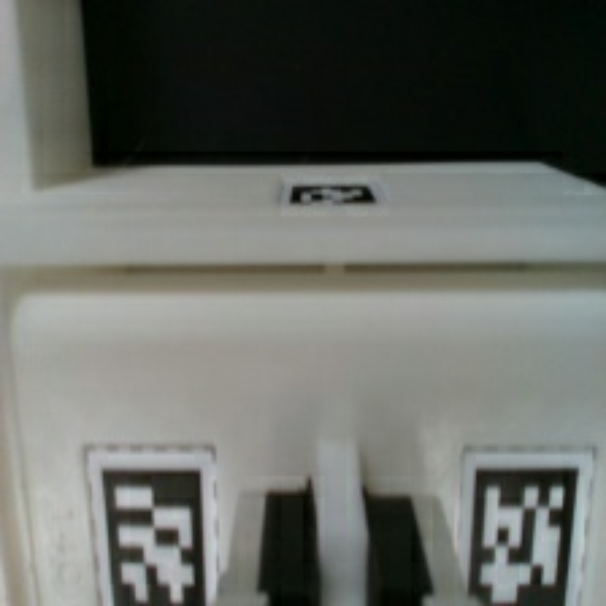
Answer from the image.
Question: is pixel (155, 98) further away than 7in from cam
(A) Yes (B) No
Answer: (B) No

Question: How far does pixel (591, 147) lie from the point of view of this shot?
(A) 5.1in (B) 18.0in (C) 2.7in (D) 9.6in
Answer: (A) 5.1in

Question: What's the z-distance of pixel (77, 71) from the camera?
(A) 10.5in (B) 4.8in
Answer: (B) 4.8in

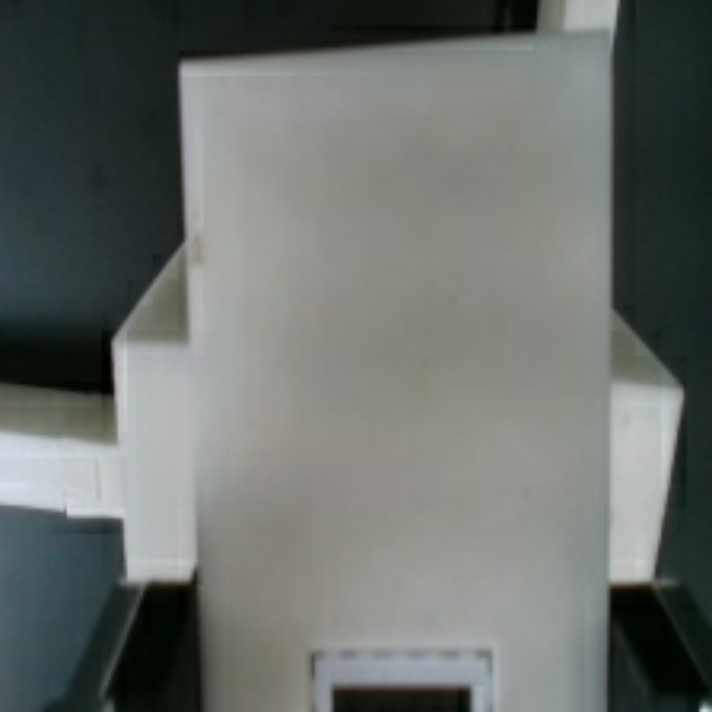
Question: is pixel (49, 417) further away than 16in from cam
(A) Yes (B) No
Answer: (B) No

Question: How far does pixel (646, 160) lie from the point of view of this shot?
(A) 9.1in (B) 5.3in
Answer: (A) 9.1in

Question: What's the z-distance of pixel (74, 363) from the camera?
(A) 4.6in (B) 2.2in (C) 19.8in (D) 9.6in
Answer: (D) 9.6in

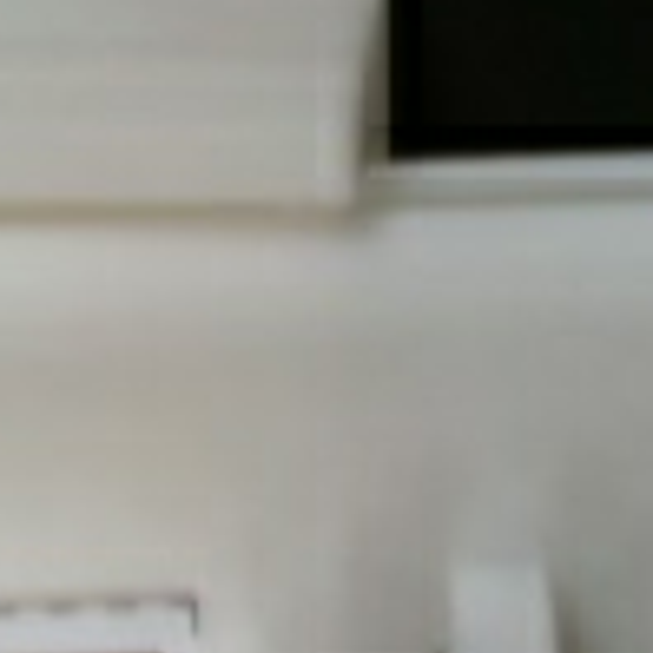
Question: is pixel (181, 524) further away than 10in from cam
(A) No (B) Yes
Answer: (A) No

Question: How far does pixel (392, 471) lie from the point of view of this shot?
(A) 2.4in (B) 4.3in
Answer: (B) 4.3in

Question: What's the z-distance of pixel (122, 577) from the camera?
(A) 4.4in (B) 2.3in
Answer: (A) 4.4in

